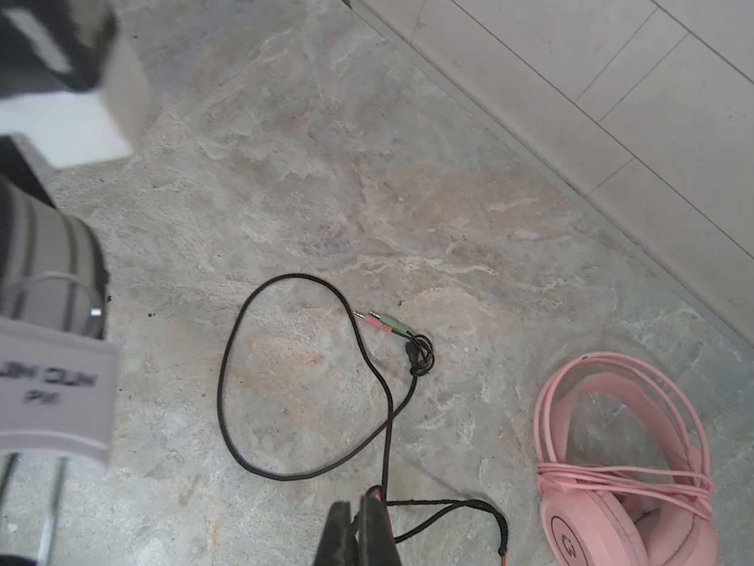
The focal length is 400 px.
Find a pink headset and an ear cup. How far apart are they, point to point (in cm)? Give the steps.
Pink headset: pixel (631, 536), depth ≈ 34.4 cm
Ear cup: pixel (596, 546), depth ≈ 34.6 cm
Gap in the image plane ≈ 3.1 cm
Depth gap = 34.6 − 34.4 = 0.2 cm
Distance = √(gap in the image plane² + depth gap²) = √(3.1² + 0.2²) = 3.1 cm
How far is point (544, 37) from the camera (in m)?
0.471
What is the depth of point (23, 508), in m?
0.369
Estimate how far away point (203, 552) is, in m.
0.382
